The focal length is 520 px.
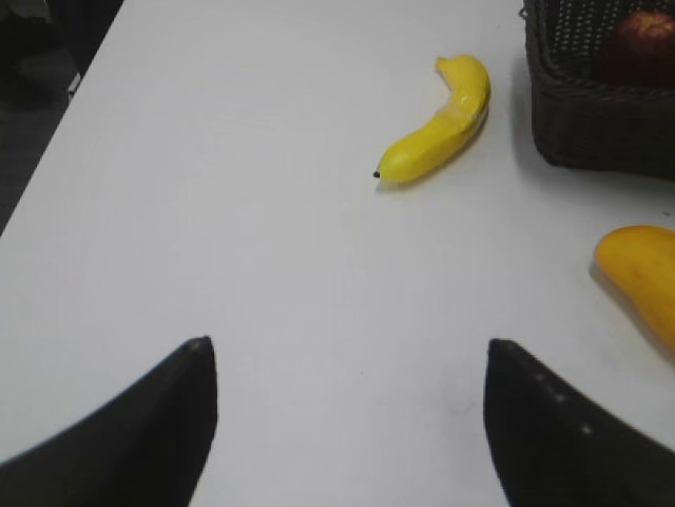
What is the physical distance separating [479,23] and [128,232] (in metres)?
0.494

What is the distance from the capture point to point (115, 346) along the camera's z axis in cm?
38.8

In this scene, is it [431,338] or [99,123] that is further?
[99,123]

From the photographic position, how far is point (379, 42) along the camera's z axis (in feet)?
2.098

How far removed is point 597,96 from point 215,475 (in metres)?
0.386

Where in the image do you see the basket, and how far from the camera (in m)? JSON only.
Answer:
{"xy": [595, 121], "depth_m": 0.423}

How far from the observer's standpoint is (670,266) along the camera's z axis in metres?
0.356

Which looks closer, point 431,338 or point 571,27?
point 431,338

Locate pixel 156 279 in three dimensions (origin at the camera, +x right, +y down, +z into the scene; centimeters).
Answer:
(-14.8, 3.5, 42.5)

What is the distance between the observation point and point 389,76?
596 mm

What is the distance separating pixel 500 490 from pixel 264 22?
0.587m

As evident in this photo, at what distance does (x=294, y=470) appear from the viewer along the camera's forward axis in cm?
33.2

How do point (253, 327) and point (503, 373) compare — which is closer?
point (503, 373)

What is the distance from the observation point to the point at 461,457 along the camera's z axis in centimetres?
33.4

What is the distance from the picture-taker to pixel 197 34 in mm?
655

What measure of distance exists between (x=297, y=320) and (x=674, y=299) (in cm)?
26.0

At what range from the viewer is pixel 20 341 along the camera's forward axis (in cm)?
39.2

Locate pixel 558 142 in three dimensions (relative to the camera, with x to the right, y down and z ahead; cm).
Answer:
(19.4, -8.2, 45.8)
